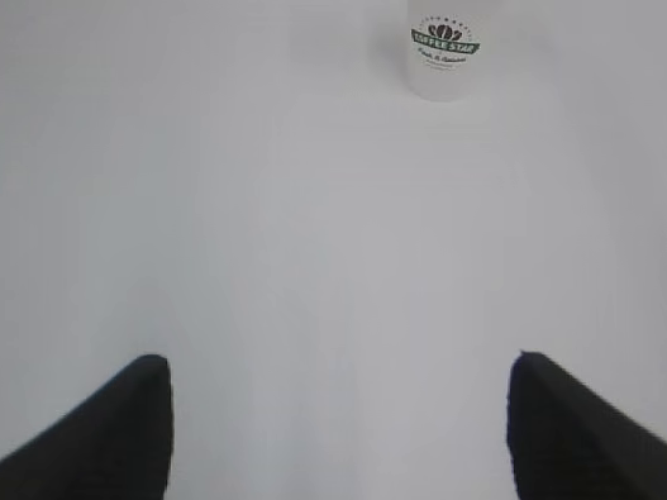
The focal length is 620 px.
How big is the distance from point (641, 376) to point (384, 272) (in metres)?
0.17

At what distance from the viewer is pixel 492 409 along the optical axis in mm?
370

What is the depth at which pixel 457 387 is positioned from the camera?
37.8 centimetres

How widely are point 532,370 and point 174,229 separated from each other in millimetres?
368

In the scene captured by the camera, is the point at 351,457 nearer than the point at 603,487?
No

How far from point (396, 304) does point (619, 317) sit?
0.14 metres

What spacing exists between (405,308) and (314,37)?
0.30 meters

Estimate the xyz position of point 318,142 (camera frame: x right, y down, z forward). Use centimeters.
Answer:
(-1.2, -8.7, 50.2)

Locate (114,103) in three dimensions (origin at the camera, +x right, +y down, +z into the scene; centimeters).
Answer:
(-18.4, -12.3, 52.1)

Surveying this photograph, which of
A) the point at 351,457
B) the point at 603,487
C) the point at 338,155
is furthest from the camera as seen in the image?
the point at 338,155

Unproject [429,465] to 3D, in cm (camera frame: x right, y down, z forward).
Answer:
(5.3, 11.9, 35.0)

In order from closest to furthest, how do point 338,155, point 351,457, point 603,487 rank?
point 603,487, point 351,457, point 338,155

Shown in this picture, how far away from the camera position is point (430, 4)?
462 mm

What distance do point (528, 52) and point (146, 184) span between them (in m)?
0.37

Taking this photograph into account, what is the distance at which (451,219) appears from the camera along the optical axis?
457mm

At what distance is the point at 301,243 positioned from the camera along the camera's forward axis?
1.442 ft

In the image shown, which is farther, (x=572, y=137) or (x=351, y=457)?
(x=572, y=137)

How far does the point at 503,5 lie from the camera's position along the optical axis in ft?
1.54

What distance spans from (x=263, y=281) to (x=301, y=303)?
0.03m

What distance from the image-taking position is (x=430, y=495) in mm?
341

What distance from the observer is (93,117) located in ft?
1.67

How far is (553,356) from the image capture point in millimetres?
392

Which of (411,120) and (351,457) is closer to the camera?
(351,457)
